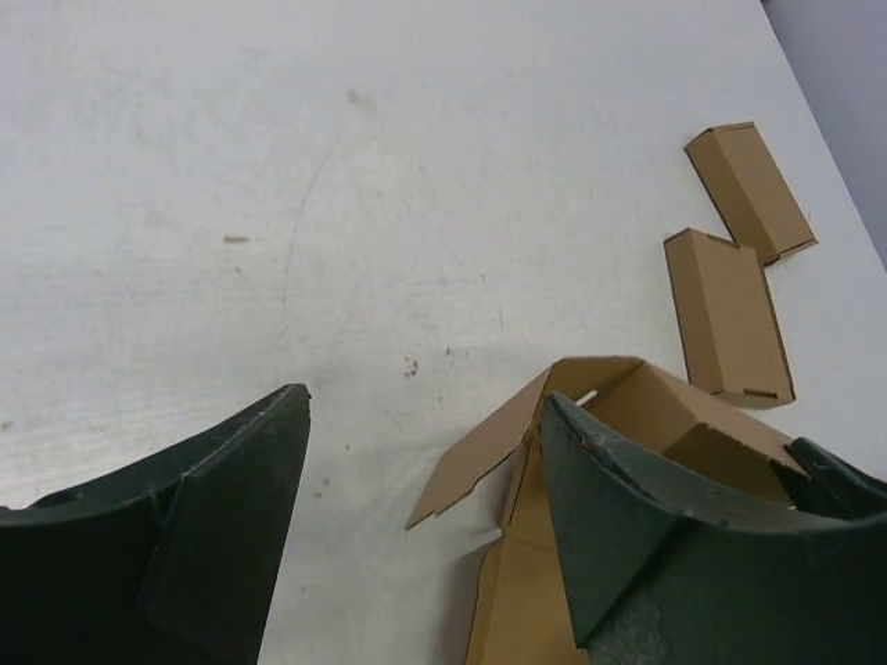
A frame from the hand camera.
**Question:** Say whether the paper box @ column 521, row 617 is left of the gripper. True or false?
**Answer:** false

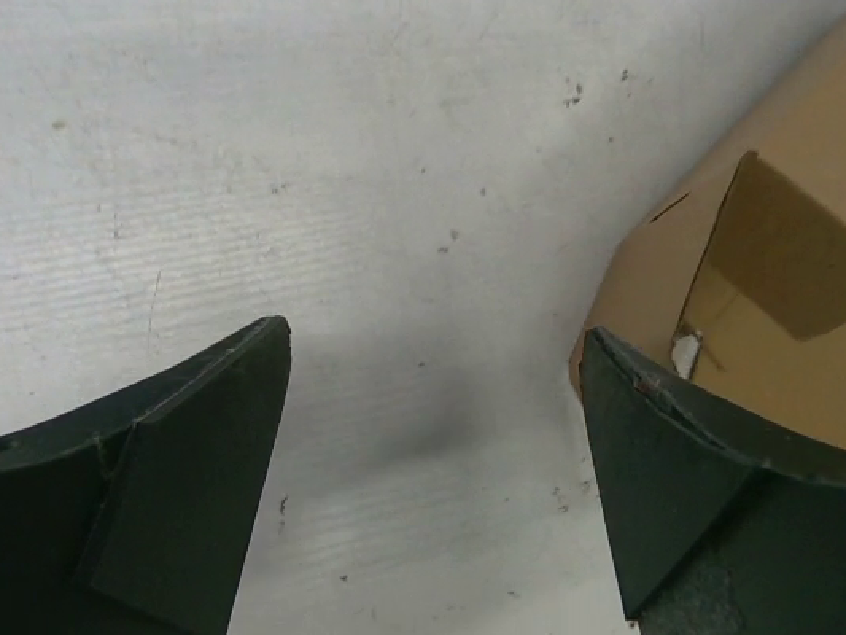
**Question:** Say whether the box @ column 797, row 269 is left of the gripper. True or false?
**Answer:** false

